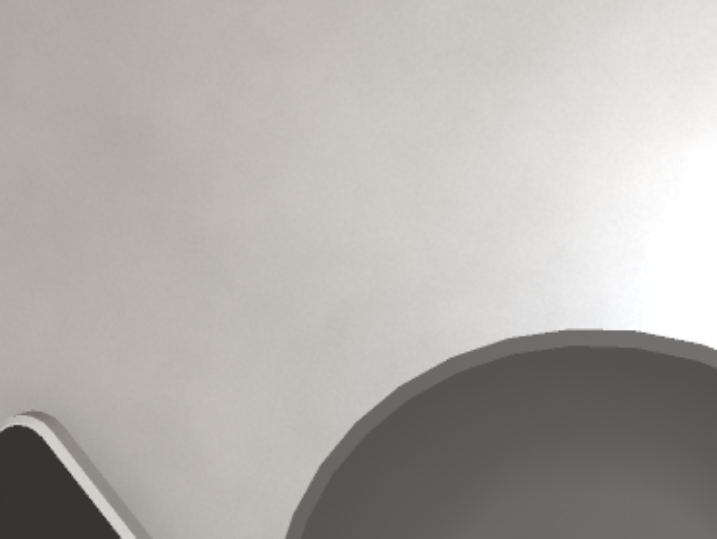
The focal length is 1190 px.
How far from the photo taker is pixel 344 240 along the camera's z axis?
25.7cm

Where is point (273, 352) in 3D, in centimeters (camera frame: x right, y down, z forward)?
(-1.9, 1.8, 26.5)

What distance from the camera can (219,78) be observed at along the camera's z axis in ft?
0.87

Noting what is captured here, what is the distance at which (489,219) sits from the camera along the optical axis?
246 millimetres

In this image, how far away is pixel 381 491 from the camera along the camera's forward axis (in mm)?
238

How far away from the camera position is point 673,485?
0.23 metres

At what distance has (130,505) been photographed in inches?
11.05

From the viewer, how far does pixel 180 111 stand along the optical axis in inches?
10.53

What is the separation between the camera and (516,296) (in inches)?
9.68

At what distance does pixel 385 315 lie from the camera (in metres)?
0.26
